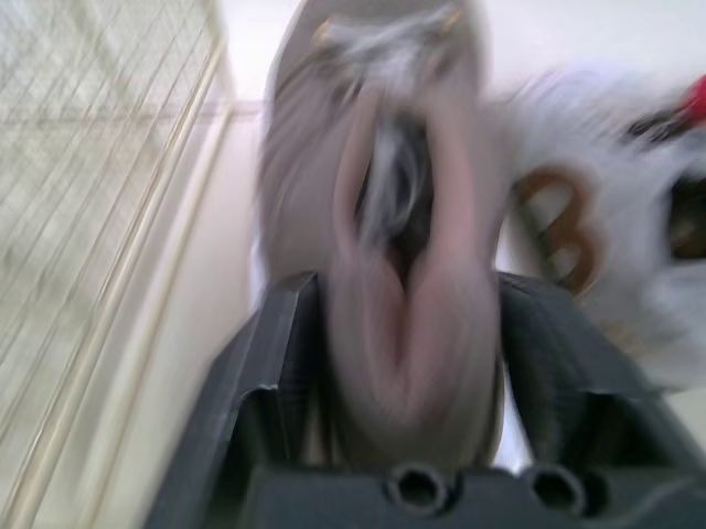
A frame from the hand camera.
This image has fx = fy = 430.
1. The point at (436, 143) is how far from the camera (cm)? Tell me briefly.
9.6 centimetres.
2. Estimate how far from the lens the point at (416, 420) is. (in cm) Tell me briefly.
The depth is 6.6 centimetres.
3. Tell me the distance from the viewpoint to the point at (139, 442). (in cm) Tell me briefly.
About 15.4 centimetres from the camera.
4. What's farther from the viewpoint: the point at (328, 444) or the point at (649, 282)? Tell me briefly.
The point at (649, 282) is farther.
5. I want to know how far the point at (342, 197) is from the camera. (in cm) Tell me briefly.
8.8 centimetres or so.
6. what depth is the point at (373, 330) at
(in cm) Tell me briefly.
I'd say 7.2 centimetres.
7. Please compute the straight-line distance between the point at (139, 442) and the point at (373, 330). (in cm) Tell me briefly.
Looks like 12.8 centimetres.
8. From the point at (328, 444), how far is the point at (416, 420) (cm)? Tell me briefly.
Just about 2.0 centimetres.
